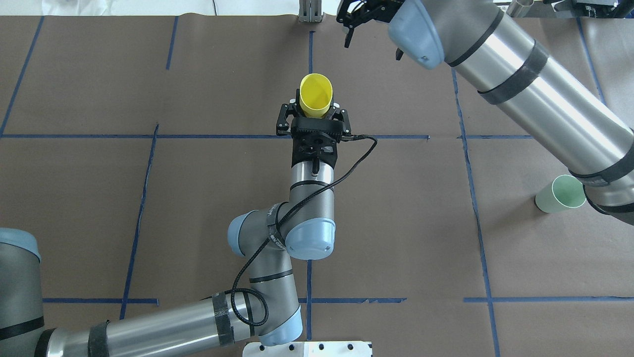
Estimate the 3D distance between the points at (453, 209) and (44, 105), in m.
1.094
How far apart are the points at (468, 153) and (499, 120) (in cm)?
13.7
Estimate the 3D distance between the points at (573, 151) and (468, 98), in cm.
57.6
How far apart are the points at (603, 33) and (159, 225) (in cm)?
134.8
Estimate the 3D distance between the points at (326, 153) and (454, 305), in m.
0.457
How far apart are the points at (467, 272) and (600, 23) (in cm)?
88.1
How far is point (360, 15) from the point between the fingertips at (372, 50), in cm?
7.6
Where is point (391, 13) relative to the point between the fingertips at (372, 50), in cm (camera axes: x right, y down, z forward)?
1.7, -2.8, -7.6
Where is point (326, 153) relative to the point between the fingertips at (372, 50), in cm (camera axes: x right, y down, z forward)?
-8.0, 17.8, -0.2
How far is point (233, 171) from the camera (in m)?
0.864
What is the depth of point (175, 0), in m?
1.195
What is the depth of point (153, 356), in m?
0.497
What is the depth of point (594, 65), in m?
0.983
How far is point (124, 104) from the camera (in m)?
0.931
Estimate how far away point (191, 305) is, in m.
0.544
